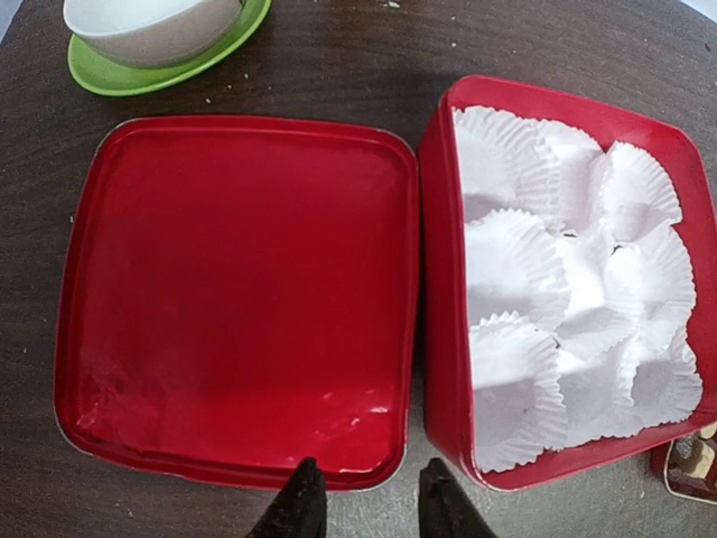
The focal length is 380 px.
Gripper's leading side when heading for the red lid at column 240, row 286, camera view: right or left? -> left
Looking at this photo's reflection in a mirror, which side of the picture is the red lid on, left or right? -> right
